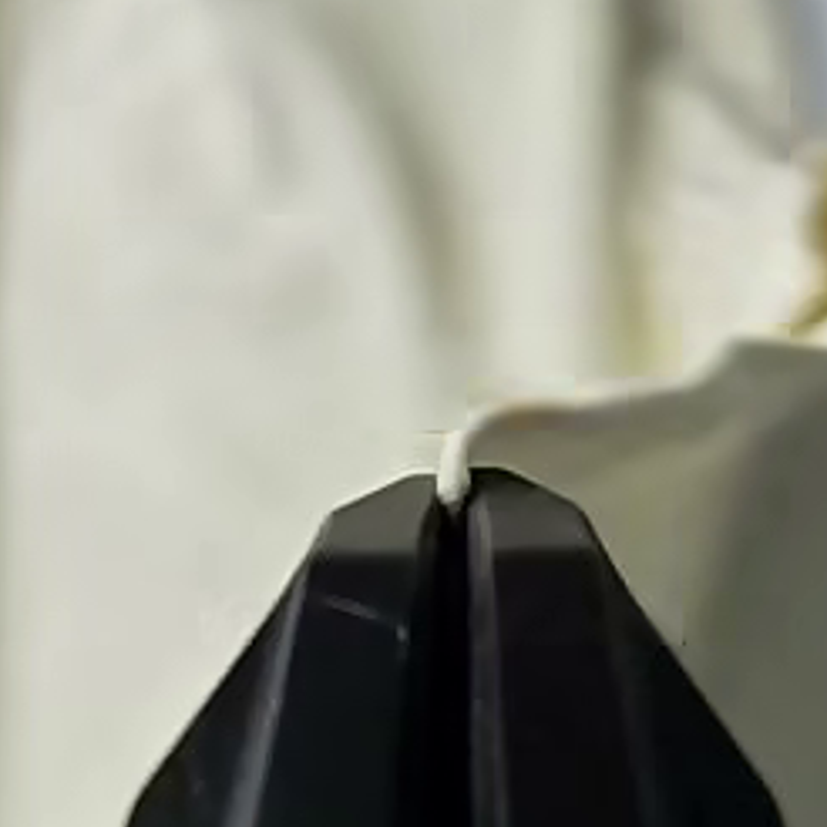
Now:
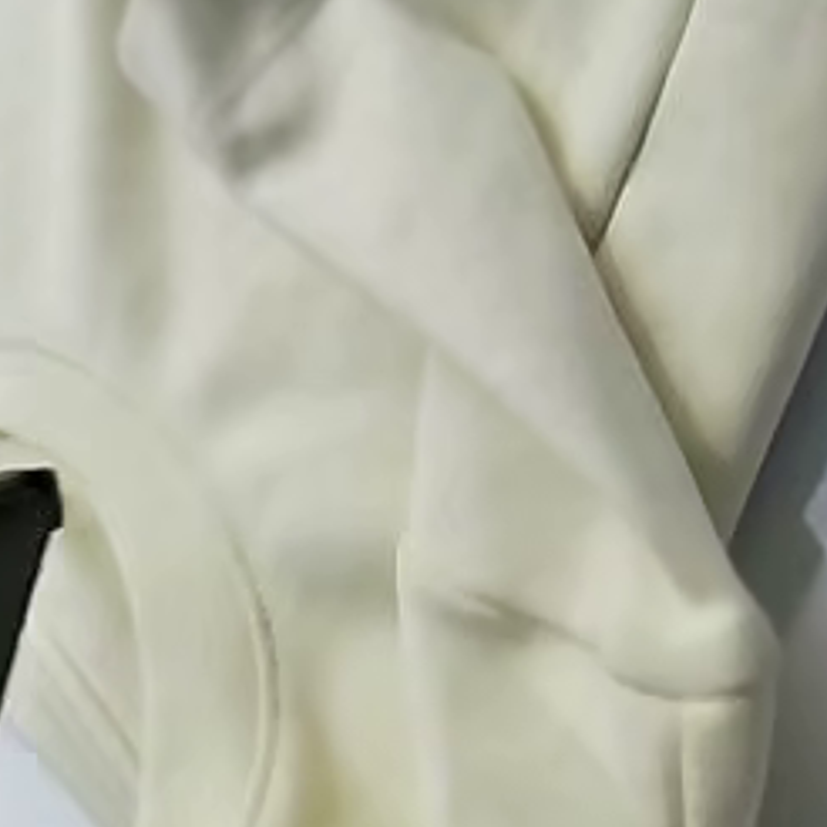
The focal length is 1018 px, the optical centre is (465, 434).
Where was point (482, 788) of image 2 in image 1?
out of view
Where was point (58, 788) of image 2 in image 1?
out of view
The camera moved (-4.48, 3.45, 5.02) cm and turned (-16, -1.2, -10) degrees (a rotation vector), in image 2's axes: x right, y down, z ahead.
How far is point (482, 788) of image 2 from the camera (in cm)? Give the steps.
Match in image 1: out of view, so can't triangulate
Estimated depth ≈ 10.4 cm
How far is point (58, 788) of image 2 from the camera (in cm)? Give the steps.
Match in image 1: out of view, so can't triangulate
Estimated depth ≈ 16.3 cm
